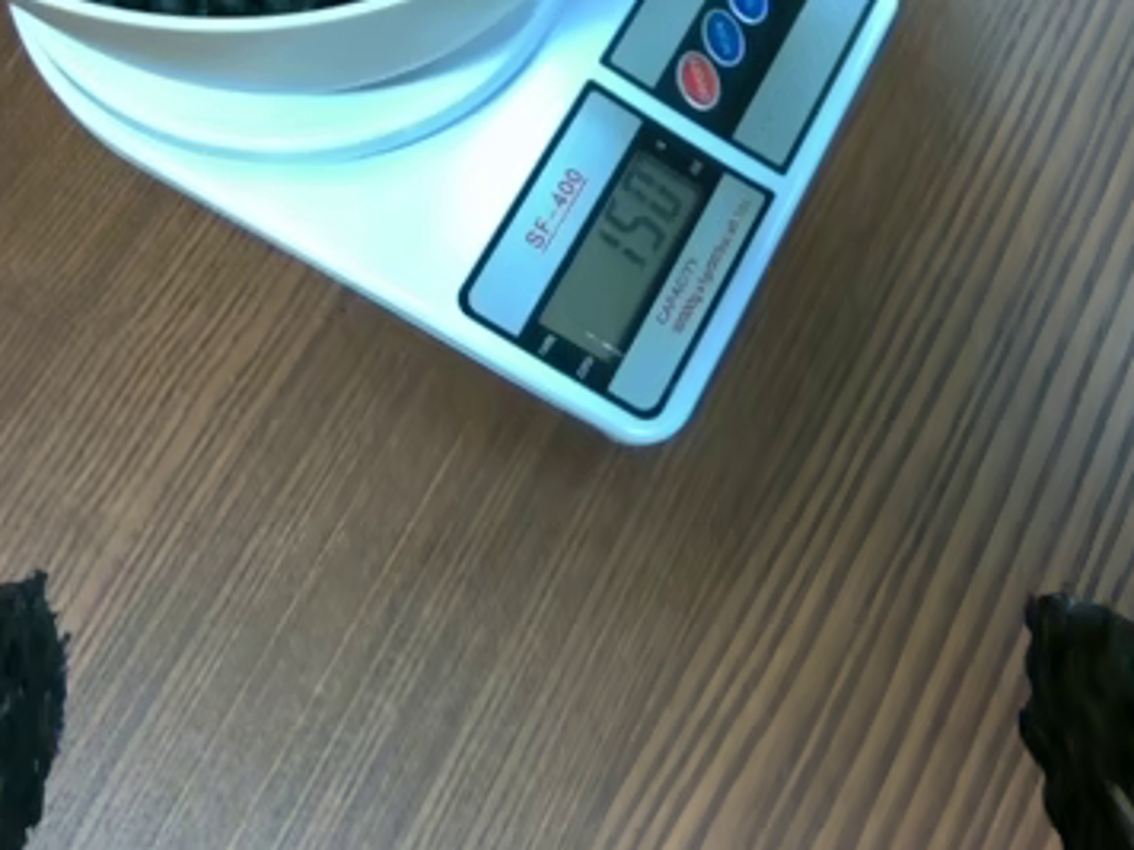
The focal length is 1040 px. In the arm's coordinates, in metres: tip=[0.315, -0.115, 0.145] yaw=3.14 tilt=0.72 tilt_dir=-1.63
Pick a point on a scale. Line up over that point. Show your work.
Scale: pixel (546, 189)
Where the gripper would land: (530, 593)
Offset right in the picture ≈ 0.002 m
Offset up in the picture ≈ 0.096 m
Picture right, in the arm's axes = (cos(yaw), sin(yaw)) = (cos(3.14), sin(3.14)) = (-1.000, 0.002)
Picture up, in the arm's axes = (-sin(yaw), cos(yaw)) = (-0.002, -1.000)
Move = offset right × picture right + offset up × picture up = 0.002 × (-1.000, 0.002) + 0.096 × (-0.002, -1.000) = (-0.002, -0.096) m
Goal = tip + move = (0.315, -0.115) + (-0.002, -0.096) = (0.313, -0.211) m
Distance to move = √((-0.002)² + (-0.096)²) = 0.096 m
Already lined up (within 0.02 m)? 0.096 ≥ 0.02, so no
